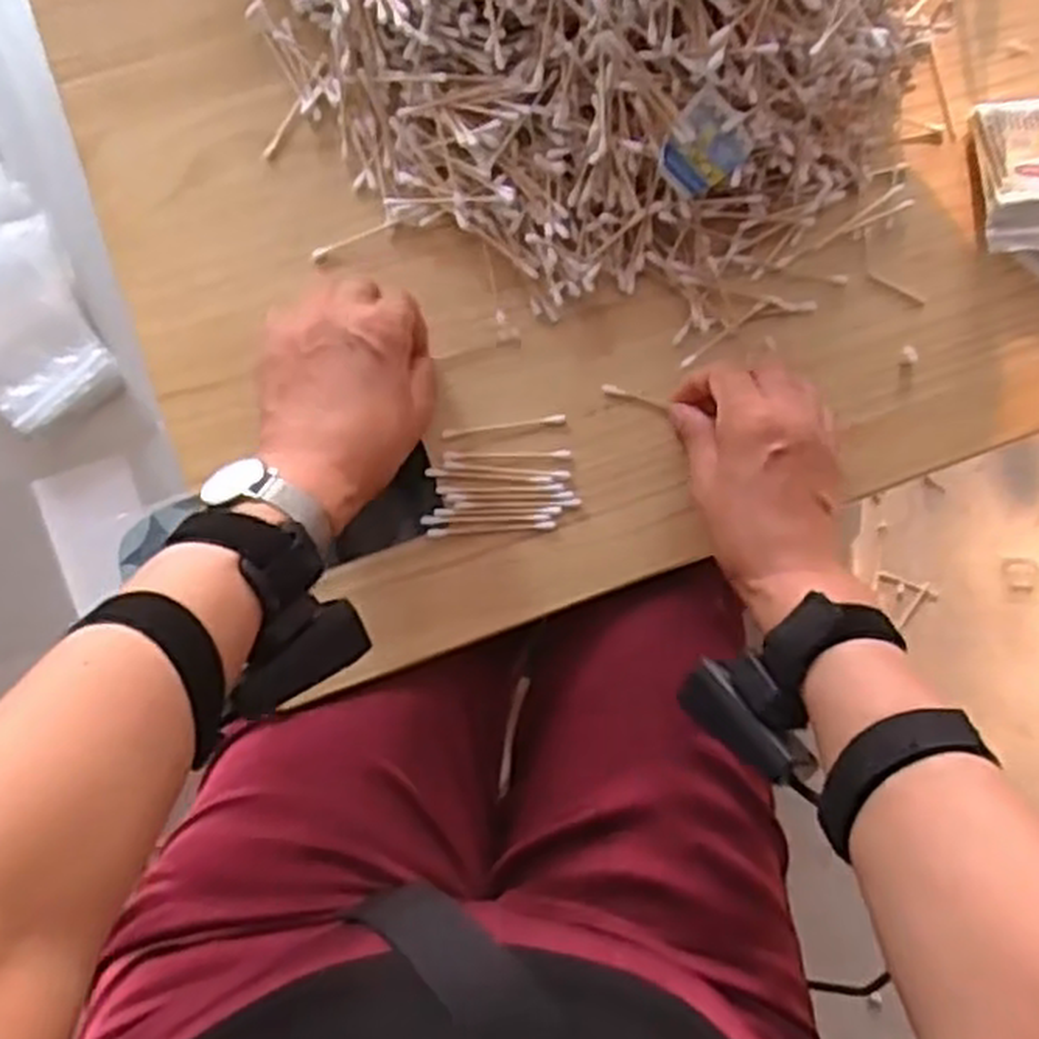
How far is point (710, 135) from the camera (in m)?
0.540
